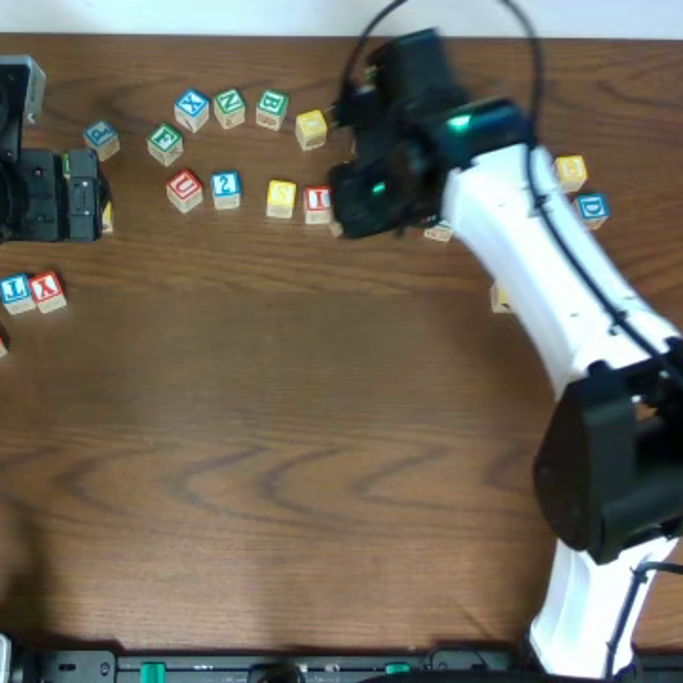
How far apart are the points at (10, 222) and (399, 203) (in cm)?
31.6
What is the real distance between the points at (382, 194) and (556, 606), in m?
0.35
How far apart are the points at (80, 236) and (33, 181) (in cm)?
5.2
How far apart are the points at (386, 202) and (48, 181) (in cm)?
28.6
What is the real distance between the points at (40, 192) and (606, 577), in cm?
45.9
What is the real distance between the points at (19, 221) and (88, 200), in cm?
5.1
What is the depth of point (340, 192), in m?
0.76
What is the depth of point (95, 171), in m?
0.63
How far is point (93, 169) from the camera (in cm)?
63.2
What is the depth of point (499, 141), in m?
0.58
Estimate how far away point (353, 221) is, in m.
0.77
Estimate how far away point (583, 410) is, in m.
0.46
